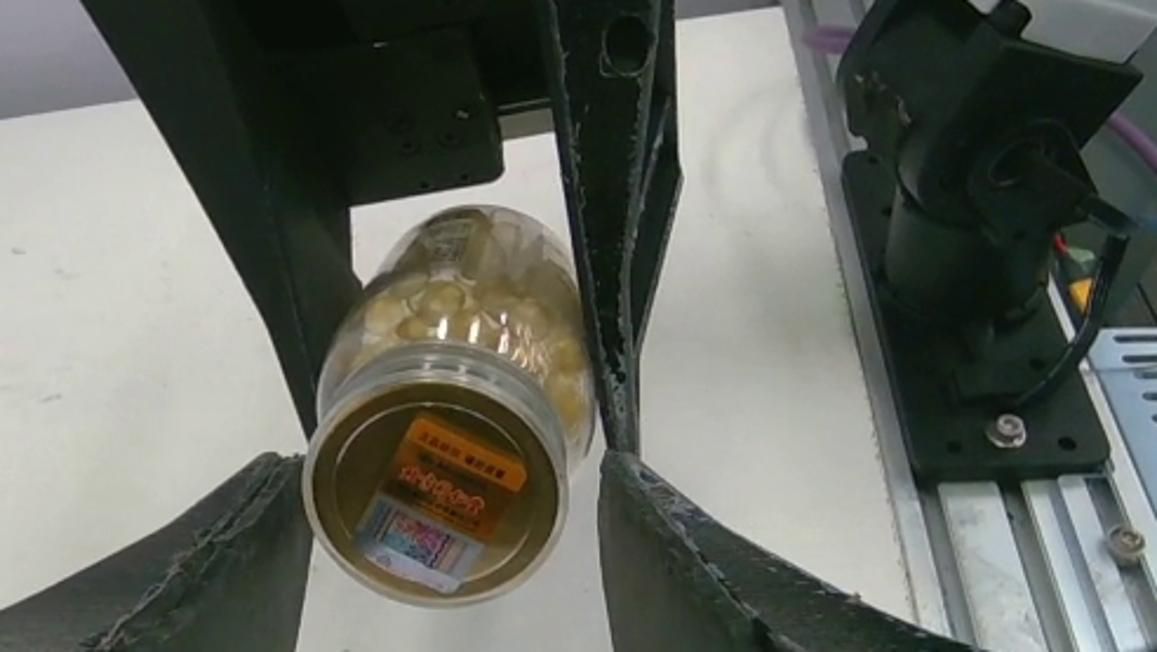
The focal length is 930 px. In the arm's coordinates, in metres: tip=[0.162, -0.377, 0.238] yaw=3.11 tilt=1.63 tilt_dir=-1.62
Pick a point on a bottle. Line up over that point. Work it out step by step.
Bottle: at (457, 389)
Where the gripper would land: (450, 476)
Error right in the picture ~ 0.006 m
Error up in the picture ~ -0.003 m
Picture right, in the arm's axes = (cos(yaw), sin(yaw)) = (cos(3.11), sin(3.11)) = (-1.000, 0.032)
Picture up, in the arm's axes = (-sin(yaw), cos(yaw)) = (-0.032, -1.000)
Move = error right * picture right + error up * picture up = 0.006 * (-1.000, 0.032) + (-0.003) * (-0.032, -1.000) = (-0.006, 0.003) m
New position = tip + move = (0.162, -0.377) + (-0.006, 0.003) = (0.156, -0.374) m
Distance to move = sqrt((-0.006)**2 + 0.003**2) = 0.007 m
Already lined up (within 0.02 m)? 0.007 < 0.02, so yes
